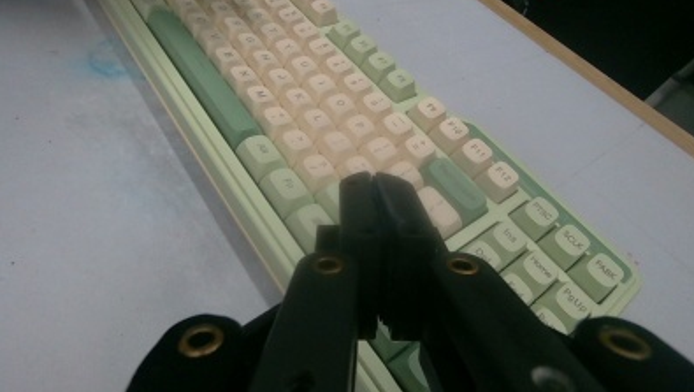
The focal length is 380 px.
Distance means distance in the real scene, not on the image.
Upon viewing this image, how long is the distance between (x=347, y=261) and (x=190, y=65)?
18.0 cm

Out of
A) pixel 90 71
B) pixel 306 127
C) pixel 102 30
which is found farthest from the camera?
pixel 102 30

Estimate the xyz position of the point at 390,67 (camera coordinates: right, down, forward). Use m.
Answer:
(0.028, -0.081, 0.240)

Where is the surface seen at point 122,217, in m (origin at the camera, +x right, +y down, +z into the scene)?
(-0.104, 0.010, 0.175)

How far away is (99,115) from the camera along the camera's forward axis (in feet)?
0.681

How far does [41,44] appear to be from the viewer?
22.9 centimetres

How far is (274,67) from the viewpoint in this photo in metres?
0.226

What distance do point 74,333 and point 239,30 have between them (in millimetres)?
187

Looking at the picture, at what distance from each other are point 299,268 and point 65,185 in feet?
0.535

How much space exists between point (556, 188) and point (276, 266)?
21.1 cm

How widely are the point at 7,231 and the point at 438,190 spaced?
7.63 inches

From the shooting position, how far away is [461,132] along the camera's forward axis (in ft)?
0.708

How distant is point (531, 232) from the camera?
0.192 metres

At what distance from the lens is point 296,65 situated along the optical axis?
0.750 ft

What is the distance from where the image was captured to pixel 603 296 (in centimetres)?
17.8

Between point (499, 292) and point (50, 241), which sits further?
point (50, 241)

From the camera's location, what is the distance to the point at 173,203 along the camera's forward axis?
0.186 meters

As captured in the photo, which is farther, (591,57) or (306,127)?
(591,57)

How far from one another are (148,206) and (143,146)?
1.57 inches

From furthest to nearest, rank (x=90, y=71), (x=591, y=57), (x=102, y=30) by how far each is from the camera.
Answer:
(x=591, y=57)
(x=102, y=30)
(x=90, y=71)

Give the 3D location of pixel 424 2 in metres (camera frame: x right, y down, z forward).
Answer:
(0.083, -0.208, 0.410)

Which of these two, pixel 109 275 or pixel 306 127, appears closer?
pixel 109 275

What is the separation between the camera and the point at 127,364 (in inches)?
5.53
